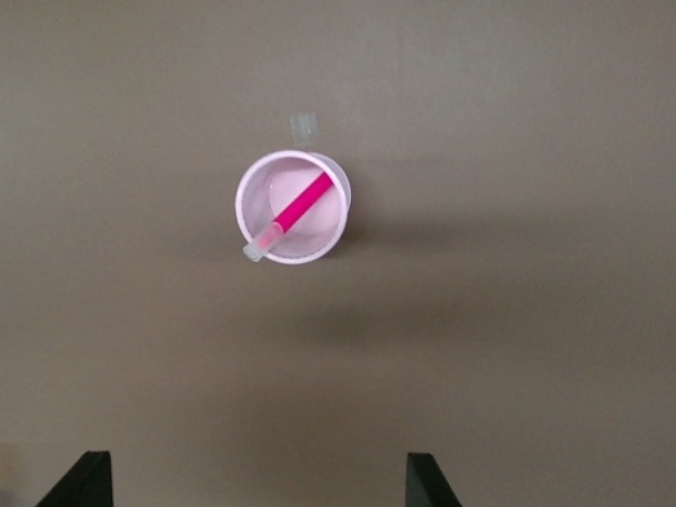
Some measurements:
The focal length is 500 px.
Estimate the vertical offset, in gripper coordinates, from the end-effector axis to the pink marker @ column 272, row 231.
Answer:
It's 76 mm up.
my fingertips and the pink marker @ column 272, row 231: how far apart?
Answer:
It's 281 mm.
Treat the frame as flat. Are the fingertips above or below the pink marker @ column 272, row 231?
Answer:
In the frame, the fingertips are below the pink marker @ column 272, row 231.
